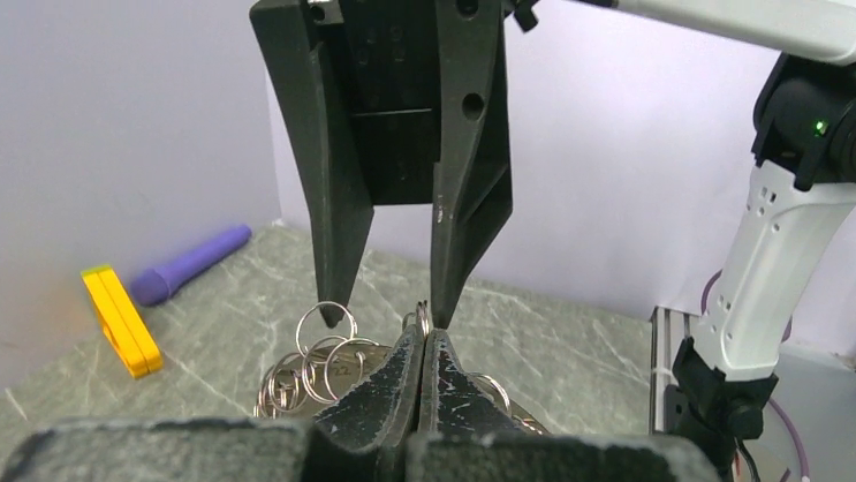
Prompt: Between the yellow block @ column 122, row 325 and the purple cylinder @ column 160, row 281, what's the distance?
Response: About 4.9 in.

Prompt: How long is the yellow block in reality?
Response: About 5.8 in.

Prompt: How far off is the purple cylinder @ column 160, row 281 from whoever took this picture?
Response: About 27.4 in.

